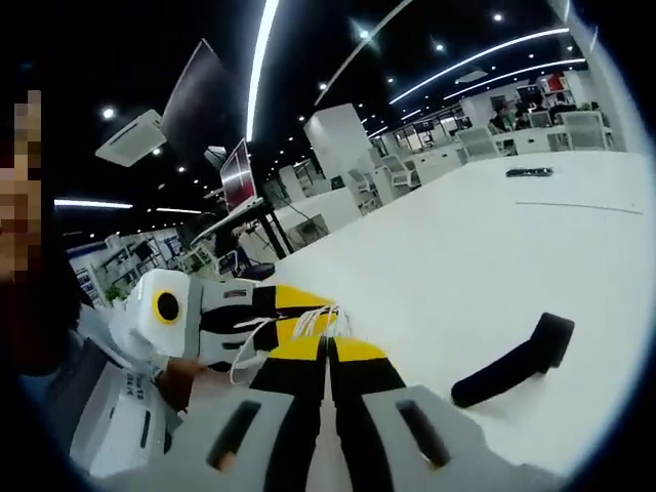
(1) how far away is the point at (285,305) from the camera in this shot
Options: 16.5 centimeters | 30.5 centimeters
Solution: 16.5 centimeters
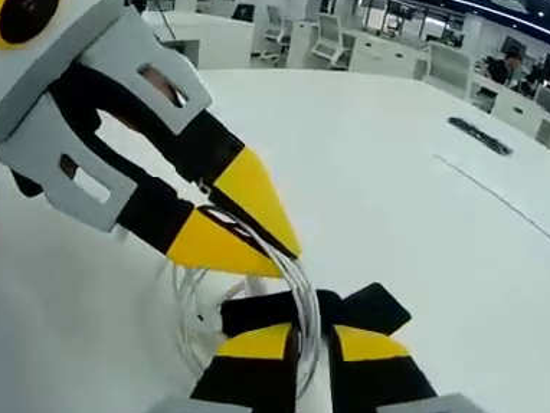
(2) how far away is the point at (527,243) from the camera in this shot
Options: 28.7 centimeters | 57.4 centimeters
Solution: 28.7 centimeters
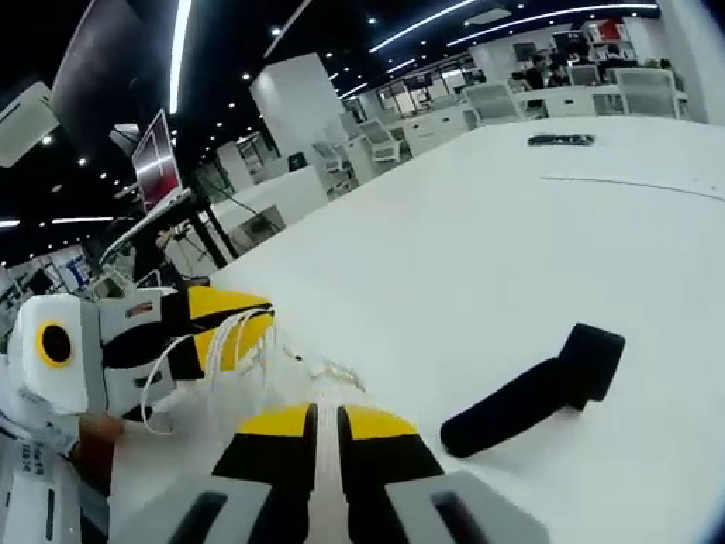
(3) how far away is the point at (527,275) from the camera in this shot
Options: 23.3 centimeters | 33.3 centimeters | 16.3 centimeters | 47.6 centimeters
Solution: 23.3 centimeters
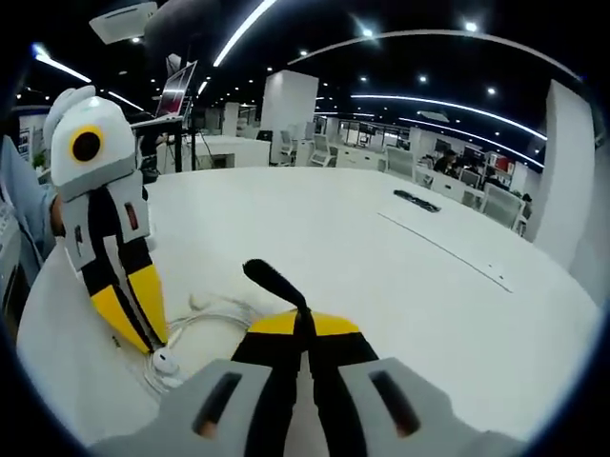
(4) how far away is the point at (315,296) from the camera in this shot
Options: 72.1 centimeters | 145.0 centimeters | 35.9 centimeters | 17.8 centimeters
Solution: 17.8 centimeters
